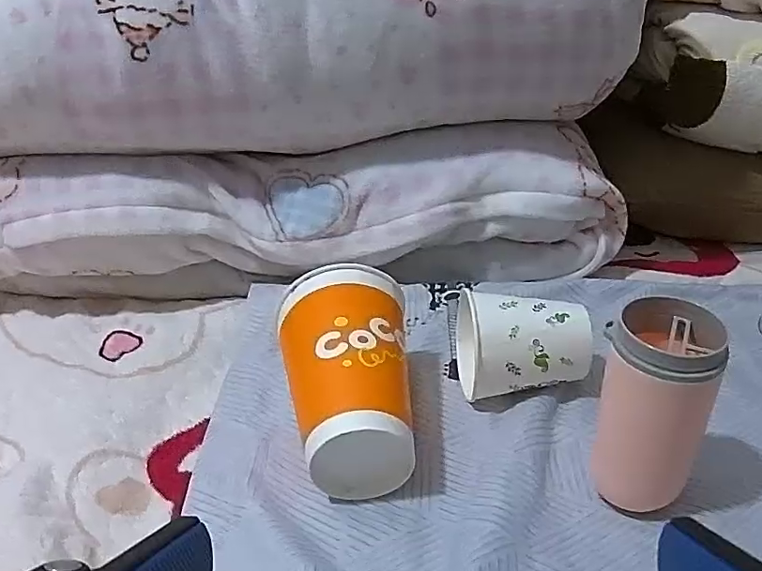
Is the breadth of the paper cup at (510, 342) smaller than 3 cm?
nope

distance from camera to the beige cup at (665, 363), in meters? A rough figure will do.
0.32 m

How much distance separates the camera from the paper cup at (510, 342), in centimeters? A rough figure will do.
44 cm

